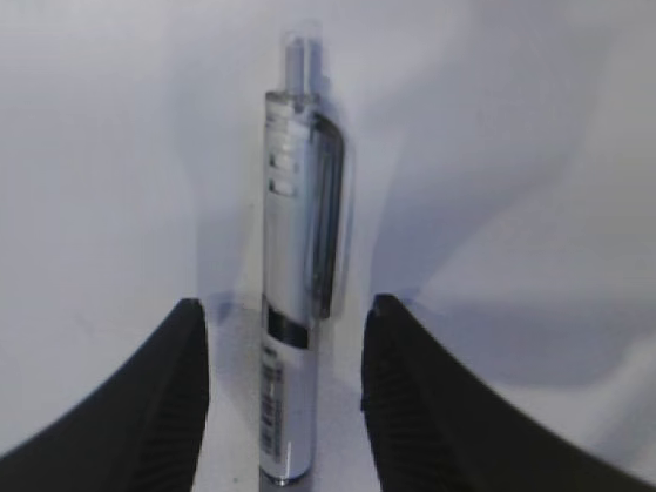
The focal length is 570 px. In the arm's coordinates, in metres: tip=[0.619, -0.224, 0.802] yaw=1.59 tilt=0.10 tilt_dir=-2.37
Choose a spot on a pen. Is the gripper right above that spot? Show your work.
Pen: at (297, 274)
Spot straight below the gripper: (282, 313)
Offset right in the picture: about 0.003 m
Offset up in the picture: about 0.010 m
Picture right, in the arm's axes = (cos(yaw), sin(yaw)) = (cos(1.59), sin(1.59)) = (-0.019, 1.000)
Picture up, in the arm's axes = (-sin(yaw), cos(yaw)) = (-1.000, -0.019)
Move = offset right * picture right + offset up * picture up = 0.003 * (-0.019, 1.000) + 0.010 * (-1.000, -0.019) = (-0.010, 0.003) m
Goal = tip + move = (0.619, -0.224) + (-0.010, 0.003) = (0.609, -0.221) m
Length of the move = sqrt((-0.010)^2 + 0.003^2) = 0.010 m
Lined up (within 0.02 m)? 0.010 < 0.02, so yes
